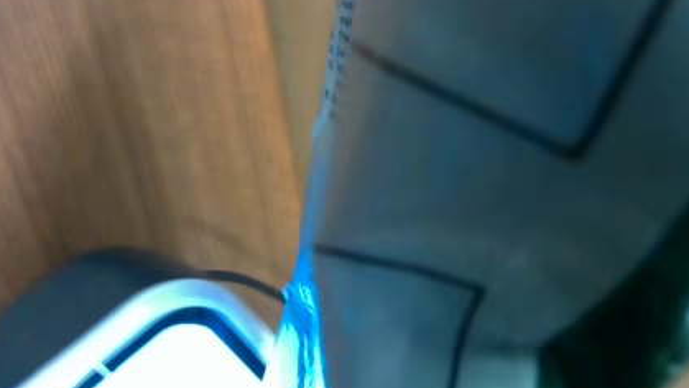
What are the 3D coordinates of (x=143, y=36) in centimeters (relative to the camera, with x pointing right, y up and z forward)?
(-8.6, 6.8, 24.3)

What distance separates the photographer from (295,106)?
308 mm

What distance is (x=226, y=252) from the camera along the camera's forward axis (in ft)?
0.939

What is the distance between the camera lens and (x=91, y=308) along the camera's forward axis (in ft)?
0.547

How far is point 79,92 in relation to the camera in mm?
225

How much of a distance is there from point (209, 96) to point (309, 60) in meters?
0.057

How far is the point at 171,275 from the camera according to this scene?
0.557 feet

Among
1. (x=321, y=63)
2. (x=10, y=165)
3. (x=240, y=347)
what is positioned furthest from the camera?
(x=321, y=63)

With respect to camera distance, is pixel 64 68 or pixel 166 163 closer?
pixel 64 68

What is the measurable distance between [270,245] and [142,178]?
0.282 ft

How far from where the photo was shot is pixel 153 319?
0.530 feet

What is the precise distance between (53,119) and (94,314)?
0.094 metres

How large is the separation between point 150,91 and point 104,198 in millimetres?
51

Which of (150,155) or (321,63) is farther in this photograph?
(321,63)

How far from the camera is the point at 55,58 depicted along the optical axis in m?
0.217

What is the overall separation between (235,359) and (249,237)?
121 millimetres

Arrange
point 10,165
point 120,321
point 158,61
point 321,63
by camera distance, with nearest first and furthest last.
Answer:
point 120,321, point 10,165, point 158,61, point 321,63

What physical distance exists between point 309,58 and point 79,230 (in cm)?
14.0

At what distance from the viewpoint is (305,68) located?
295 millimetres

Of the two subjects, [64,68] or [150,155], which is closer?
[64,68]

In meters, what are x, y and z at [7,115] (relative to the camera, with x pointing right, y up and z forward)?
(-0.121, 0.028, 0.207)

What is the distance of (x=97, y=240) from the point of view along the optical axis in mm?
235

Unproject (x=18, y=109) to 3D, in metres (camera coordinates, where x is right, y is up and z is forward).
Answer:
(-0.118, 0.031, 0.209)
